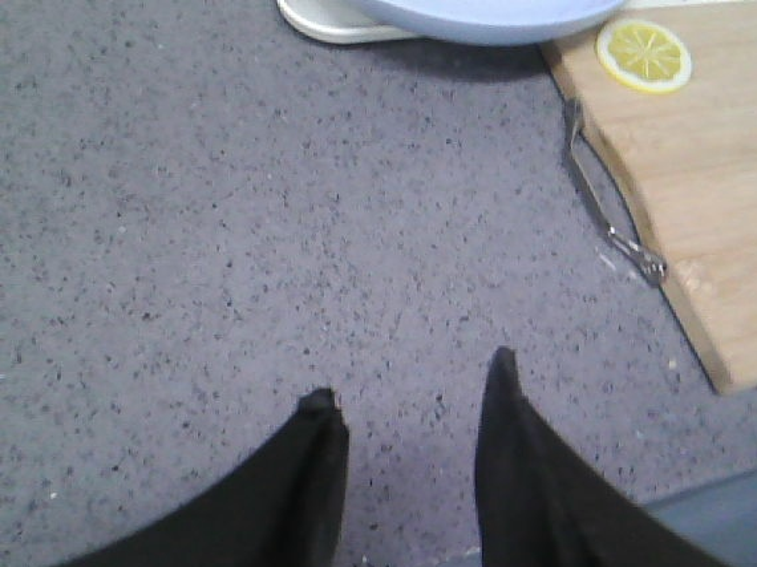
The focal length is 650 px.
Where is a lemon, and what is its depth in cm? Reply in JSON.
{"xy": [644, 56], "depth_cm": 37.4}
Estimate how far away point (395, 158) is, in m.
0.34
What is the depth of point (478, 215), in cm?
32.7
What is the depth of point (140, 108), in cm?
32.7
